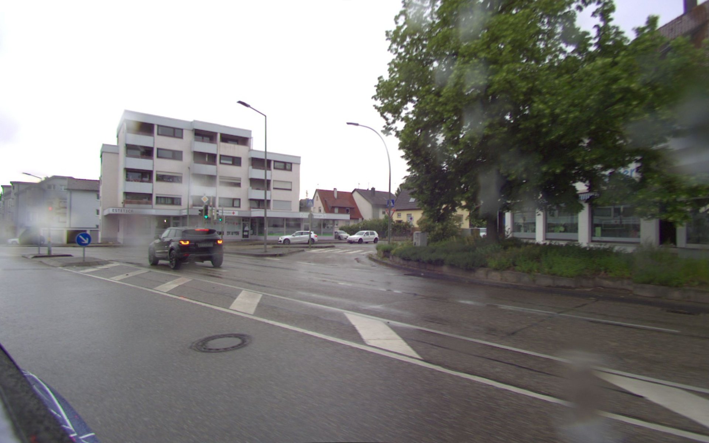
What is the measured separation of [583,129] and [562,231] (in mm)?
15279

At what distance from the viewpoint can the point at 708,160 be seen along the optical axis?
1163 cm

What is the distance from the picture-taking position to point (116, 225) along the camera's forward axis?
48392 millimetres

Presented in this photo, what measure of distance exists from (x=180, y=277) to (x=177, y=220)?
41.0 m

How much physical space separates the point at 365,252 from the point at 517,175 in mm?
18272

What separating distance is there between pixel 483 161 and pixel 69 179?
87.9 m

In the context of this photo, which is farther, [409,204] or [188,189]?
[409,204]

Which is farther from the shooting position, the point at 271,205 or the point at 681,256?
the point at 271,205

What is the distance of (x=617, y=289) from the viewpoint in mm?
9436

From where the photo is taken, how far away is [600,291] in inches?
368

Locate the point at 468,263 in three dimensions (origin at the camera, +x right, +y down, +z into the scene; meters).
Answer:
(3.93, 1.37, 12.19)

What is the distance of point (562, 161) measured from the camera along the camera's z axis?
34.3 ft

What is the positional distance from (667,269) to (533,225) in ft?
63.5

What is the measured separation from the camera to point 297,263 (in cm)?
1808

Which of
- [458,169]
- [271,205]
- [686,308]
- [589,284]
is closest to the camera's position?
[686,308]

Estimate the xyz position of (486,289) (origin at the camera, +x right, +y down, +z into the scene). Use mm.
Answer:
(4349, 2137, 11629)

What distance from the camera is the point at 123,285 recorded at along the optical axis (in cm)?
978

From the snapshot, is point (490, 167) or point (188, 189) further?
point (188, 189)

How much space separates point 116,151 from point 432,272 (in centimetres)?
4966

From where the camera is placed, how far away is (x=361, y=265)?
1700cm

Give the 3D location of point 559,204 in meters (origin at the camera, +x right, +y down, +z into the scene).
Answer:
(7.23, -0.53, 12.64)

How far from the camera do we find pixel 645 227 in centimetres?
1675

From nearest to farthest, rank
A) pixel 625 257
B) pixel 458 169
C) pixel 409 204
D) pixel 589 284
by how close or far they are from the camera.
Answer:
pixel 589 284 → pixel 625 257 → pixel 458 169 → pixel 409 204
